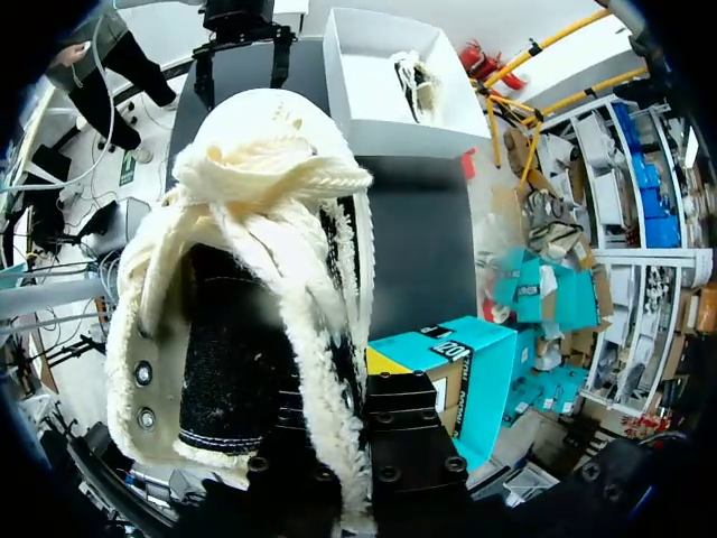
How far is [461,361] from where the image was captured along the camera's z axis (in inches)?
20.67

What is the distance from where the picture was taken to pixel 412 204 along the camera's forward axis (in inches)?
19.05

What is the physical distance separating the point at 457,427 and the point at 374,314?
0.453m

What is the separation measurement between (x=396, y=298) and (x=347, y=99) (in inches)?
15.02

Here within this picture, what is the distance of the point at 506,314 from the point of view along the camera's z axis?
4.244 feet

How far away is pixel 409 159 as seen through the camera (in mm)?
478

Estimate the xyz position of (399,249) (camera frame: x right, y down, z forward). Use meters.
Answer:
(0.080, -0.035, 0.478)

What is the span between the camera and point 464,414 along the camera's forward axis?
0.508 metres

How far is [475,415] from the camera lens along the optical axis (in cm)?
47.1

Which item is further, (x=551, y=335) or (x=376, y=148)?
(x=551, y=335)

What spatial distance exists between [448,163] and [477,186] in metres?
1.138

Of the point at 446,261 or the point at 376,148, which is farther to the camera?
the point at 446,261

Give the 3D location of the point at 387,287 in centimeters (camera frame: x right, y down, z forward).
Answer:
(5.4, 4.2, 47.2)

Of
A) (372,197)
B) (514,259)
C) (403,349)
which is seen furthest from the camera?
(514,259)

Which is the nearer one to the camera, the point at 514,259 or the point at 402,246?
the point at 402,246

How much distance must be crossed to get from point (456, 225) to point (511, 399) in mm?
1714

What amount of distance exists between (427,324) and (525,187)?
1.763 m

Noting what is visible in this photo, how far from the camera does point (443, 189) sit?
0.503m

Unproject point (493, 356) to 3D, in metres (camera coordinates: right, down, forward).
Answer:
(0.296, 0.201, 0.437)

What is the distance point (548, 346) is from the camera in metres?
1.332

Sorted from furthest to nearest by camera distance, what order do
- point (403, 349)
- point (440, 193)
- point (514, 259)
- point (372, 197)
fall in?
point (514, 259)
point (440, 193)
point (372, 197)
point (403, 349)

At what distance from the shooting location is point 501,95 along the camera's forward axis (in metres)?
1.348

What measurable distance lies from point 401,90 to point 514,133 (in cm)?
168.0
